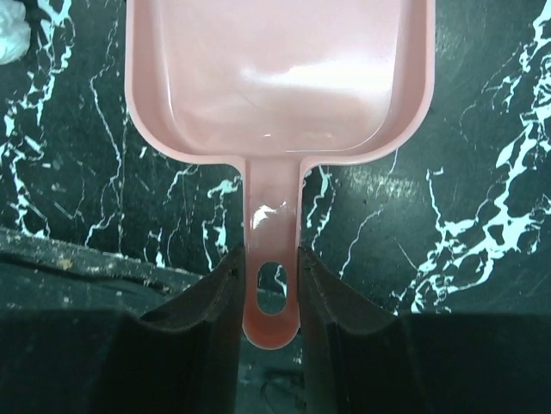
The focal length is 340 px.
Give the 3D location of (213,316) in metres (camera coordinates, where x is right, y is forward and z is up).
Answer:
(-0.014, 0.074, -0.023)

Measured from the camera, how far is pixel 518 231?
22.8 centimetres

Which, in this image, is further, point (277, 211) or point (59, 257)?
point (59, 257)

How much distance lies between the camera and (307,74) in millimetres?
177

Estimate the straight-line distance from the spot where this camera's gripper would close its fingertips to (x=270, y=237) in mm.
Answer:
9

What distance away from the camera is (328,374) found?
62 millimetres

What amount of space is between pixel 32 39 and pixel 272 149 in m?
0.176

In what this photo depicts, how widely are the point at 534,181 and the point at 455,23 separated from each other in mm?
111

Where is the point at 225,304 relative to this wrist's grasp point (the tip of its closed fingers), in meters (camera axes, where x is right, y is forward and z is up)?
(-0.011, -0.065, -0.004)

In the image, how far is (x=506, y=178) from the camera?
0.709 feet

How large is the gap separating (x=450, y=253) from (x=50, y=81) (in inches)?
11.83

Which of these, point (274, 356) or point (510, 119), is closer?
point (510, 119)

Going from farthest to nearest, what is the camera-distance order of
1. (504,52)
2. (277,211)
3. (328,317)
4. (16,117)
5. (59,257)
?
(59,257) → (16,117) → (504,52) → (277,211) → (328,317)

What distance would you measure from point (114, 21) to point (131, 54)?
0.316ft

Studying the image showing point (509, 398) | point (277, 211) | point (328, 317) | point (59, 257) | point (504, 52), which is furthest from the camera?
point (59, 257)

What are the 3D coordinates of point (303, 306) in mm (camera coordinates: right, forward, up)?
(9, 111, -31)

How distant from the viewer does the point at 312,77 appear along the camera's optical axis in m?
0.177

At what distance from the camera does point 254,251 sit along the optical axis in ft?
0.479

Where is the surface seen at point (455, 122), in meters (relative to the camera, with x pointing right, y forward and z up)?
(0.111, 0.207, 0.055)

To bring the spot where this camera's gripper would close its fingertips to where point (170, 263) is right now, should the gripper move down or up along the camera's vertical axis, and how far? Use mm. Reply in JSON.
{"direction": "down", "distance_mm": 22}

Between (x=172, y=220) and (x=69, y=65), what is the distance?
122 mm

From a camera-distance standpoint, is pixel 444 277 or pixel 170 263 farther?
pixel 170 263

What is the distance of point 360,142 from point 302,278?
3.81 inches

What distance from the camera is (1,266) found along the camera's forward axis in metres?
0.293

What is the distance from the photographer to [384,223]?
236 millimetres

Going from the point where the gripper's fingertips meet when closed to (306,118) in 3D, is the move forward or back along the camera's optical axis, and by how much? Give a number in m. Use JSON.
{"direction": "forward", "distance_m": 0.032}

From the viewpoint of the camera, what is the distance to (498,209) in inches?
8.81
